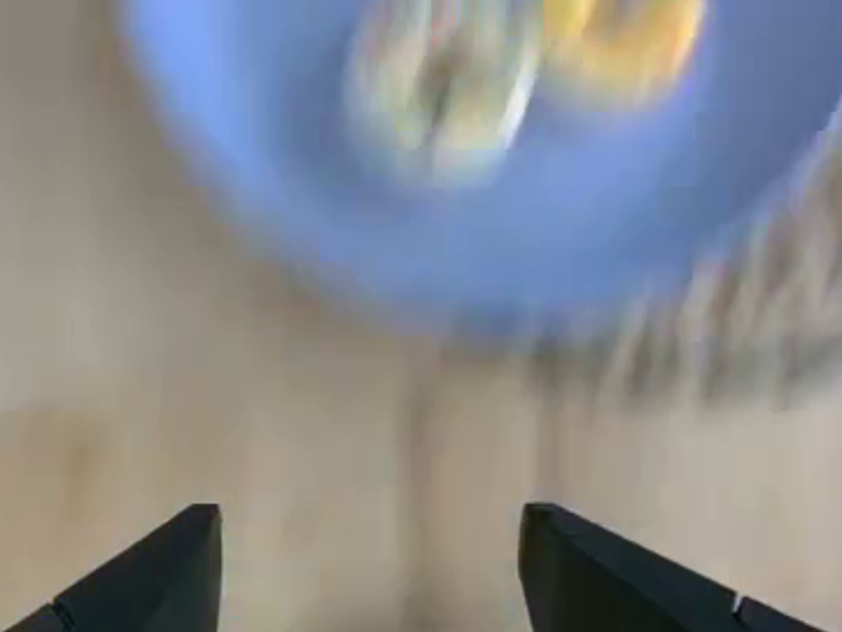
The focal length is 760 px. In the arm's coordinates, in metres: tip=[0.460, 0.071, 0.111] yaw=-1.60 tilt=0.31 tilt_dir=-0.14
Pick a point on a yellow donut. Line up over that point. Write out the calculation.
Yellow donut: at (623, 43)
Spot straight below the gripper: (337, 456)
Gap right in the picture ≈ 0.071 m
Gap up in the picture ≈ 0.110 m
Picture right, in the arm's axes = (cos(yaw), sin(yaw)) = (cos(-1.60), sin(-1.60)) = (-0.029, -1.000)
Picture up, in the arm's axes = (-sin(yaw), cos(yaw)) = (1.000, -0.029)
Move = gap right * picture right + gap up * picture up = 0.071 * (-0.029, -1.000) + 0.110 * (1.000, -0.029) = (0.108, -0.074) m
Goal = tip + move = (0.460, 0.071) + (0.108, -0.074) = (0.568, -0.003) m
Distance to move = sqrt(0.108^2 + (-0.074)^2) = 0.131 m
Lined up before the move (within 0.02 m)? 0.131 >= 0.02, so no
